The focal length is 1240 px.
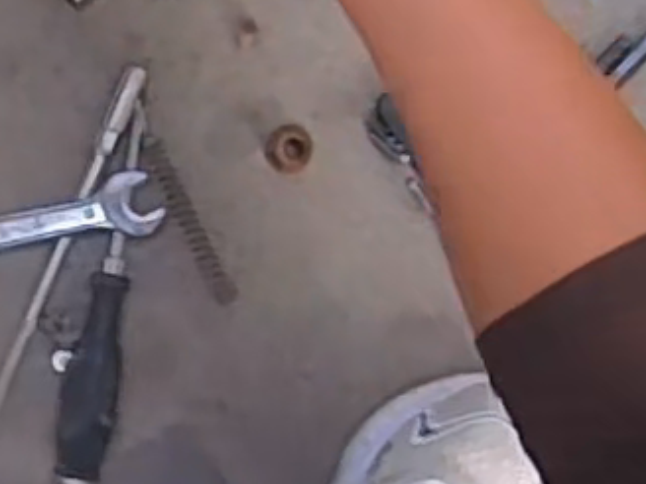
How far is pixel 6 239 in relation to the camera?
64.9cm

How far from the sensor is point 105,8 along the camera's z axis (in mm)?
660

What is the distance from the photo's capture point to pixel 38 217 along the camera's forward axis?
0.649 m

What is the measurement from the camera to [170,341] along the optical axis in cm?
68.1

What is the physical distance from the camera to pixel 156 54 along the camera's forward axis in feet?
2.199

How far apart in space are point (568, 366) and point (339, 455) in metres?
0.335

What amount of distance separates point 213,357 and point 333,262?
3.35 inches

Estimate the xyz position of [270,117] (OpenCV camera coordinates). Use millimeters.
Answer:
(-29, -69, 683)

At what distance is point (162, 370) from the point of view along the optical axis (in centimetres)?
68.1

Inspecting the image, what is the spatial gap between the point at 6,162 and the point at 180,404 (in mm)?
165

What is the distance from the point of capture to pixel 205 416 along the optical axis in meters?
0.689

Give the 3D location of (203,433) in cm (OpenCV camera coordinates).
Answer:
(-6.7, 10.8, 69.0)

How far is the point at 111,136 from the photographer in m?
0.660

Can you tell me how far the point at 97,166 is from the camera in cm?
65.7

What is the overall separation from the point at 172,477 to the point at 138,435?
3.1 centimetres

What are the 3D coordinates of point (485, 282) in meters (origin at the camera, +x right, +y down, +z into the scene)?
(0.049, 0.012, 0.388)

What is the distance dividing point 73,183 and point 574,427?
36.3cm
